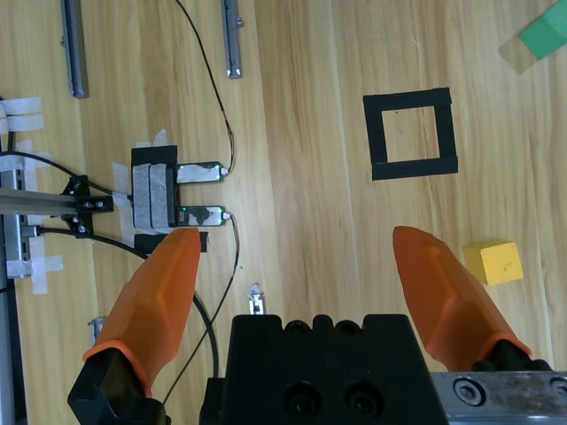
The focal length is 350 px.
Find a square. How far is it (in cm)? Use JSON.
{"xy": [411, 166], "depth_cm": 41.1}
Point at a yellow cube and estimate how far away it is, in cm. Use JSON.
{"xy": [494, 262], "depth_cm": 37.0}
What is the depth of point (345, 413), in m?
0.06
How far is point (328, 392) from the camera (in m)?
0.07
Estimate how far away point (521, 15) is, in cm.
40.8
